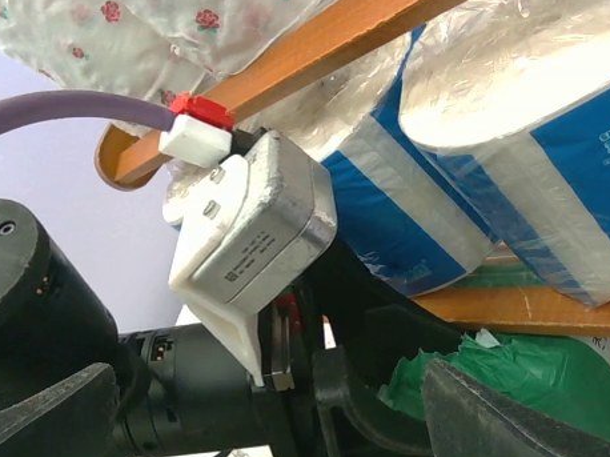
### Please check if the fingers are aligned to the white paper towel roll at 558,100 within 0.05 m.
no

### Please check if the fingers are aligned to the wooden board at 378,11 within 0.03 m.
no

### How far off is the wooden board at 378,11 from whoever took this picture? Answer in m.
0.163 m

